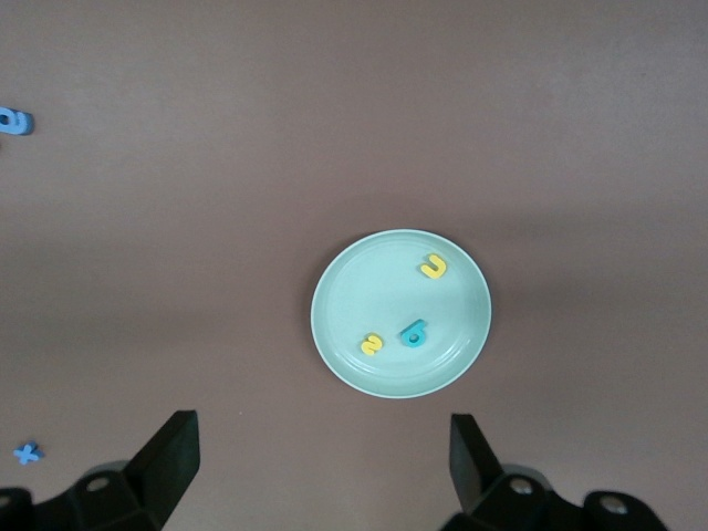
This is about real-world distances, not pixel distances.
Distance from the point at (414, 191) to the point at (366, 21)?
Somewhere around 17.2cm.
Tell me by how much the point at (666, 262) is farther from the camera than the point at (366, 21).
Just about 6.8cm.
Could you check which is nearer to the camera, the point at (87, 428) or the point at (414, 191)?
The point at (414, 191), it seems.
Is the point at (44, 97) less than 90cm away from where the picture was taken? Answer yes or no.
Yes
Tell which is farther away: the point at (137, 278) or the point at (556, 490).
The farther one is the point at (556, 490).
Give an estimate of the distance between the point at (137, 278) and the point at (87, 428).
roughly 21.4cm
